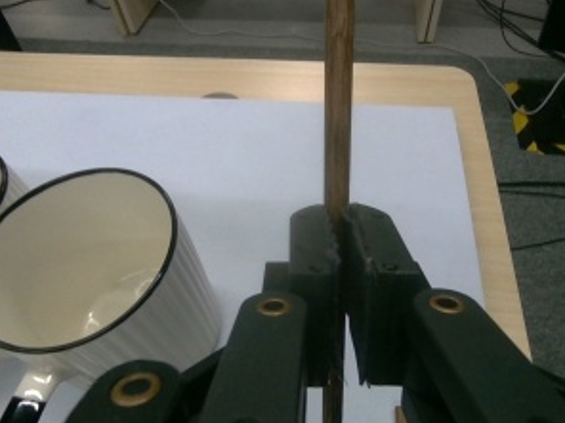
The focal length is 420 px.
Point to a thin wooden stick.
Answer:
(336,98)

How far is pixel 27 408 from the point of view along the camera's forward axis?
15.1 centimetres

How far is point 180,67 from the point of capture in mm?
452

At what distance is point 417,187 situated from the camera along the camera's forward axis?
302 mm

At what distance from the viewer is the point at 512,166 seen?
119.4 centimetres

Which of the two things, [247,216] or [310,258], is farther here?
[247,216]

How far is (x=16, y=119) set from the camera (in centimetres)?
38.5

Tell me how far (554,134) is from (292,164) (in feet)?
4.09

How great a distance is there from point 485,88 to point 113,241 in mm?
1484

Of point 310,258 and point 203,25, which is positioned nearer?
point 310,258

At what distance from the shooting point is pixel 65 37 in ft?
5.85

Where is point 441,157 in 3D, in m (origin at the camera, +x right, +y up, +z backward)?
(0.124, 0.042, -0.318)

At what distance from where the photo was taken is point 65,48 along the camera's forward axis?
5.665 ft

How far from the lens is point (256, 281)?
265mm

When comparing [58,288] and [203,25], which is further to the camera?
[203,25]

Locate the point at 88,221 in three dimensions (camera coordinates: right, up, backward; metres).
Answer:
(-0.098, -0.005, -0.213)

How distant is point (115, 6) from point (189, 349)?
1812mm

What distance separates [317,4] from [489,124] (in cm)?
97.3
